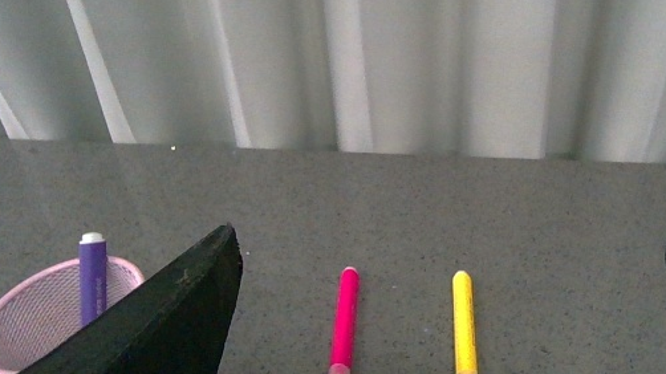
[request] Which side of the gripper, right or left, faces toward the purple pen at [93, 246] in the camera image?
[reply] Left.
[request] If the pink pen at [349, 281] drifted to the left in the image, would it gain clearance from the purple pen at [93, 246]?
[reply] No.
